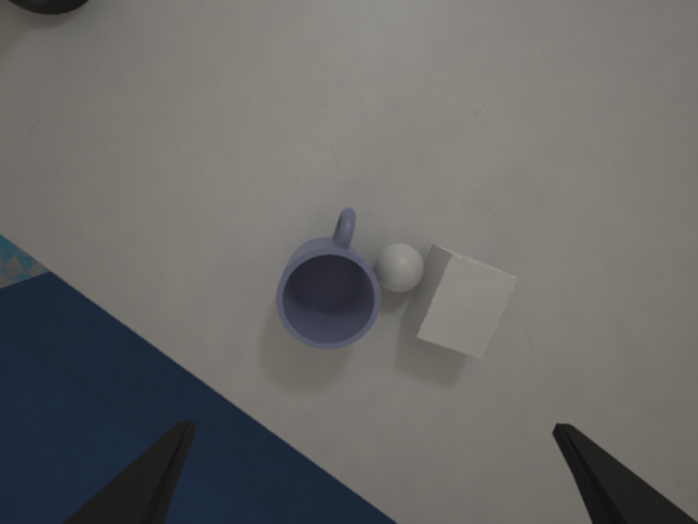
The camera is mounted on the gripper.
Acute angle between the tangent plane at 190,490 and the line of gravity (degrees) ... 0°
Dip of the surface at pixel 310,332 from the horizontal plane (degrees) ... 89°
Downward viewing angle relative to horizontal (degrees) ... 78°
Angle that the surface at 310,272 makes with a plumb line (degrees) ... 90°
